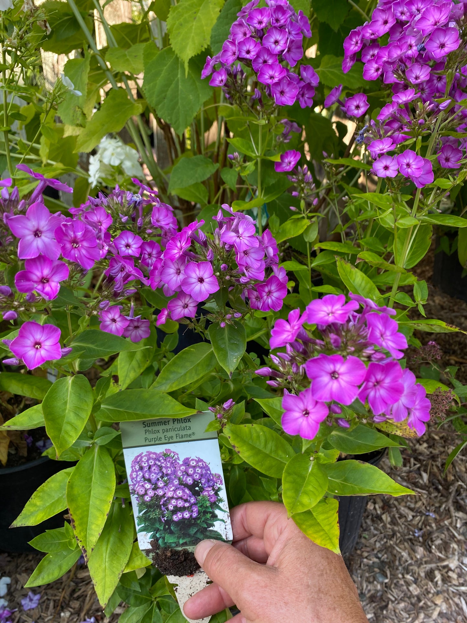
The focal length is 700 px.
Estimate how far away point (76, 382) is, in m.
0.46
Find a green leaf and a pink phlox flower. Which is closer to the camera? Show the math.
Green leaf: at (90, 495), depth ~ 47.6 cm
Pink phlox flower: at (335, 377), depth ~ 37.7 cm
Depths: 37.7 < 47.6
Closer: pink phlox flower
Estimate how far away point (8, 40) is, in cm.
54.8
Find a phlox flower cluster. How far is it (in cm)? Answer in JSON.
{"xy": [342, 366], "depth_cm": 37.6}
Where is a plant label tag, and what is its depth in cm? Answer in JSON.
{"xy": [176, 488], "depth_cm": 49.3}
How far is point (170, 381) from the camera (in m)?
0.50
